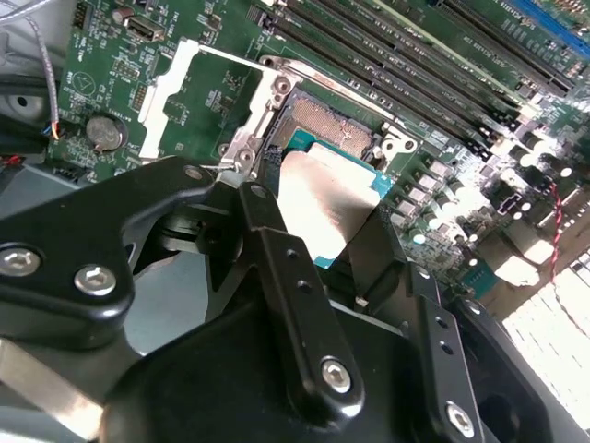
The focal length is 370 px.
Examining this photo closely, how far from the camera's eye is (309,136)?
0.454 ft

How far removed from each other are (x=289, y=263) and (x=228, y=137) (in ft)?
0.491

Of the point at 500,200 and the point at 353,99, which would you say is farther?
the point at 500,200

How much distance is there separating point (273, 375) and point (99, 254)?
3.9 cm

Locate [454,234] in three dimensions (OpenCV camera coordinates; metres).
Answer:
(0.111, 0.011, 0.252)

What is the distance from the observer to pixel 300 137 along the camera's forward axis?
138mm

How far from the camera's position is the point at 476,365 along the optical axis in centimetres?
10.3

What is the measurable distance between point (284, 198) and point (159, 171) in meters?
0.059

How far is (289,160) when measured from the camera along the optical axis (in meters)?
0.140

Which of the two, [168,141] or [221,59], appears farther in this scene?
[168,141]

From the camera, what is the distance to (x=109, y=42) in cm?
18.9

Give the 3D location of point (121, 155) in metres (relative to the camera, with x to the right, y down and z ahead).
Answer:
(-0.106, -0.039, 0.223)

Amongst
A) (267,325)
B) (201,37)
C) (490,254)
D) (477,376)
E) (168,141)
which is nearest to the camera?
(267,325)

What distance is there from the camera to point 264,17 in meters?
0.178

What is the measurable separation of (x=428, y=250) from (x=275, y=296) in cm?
20.9

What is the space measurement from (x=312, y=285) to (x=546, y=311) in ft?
0.696

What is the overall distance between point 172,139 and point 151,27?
62 millimetres

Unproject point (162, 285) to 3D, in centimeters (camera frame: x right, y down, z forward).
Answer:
(-7.3, 3.7, 20.3)

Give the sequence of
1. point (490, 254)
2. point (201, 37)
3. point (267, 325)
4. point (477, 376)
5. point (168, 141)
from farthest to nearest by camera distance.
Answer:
1. point (490, 254)
2. point (168, 141)
3. point (201, 37)
4. point (477, 376)
5. point (267, 325)

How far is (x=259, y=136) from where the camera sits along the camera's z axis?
209 mm

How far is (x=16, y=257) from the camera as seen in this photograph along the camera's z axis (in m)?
0.058

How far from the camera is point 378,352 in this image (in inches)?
3.27

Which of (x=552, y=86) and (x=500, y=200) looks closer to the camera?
(x=552, y=86)
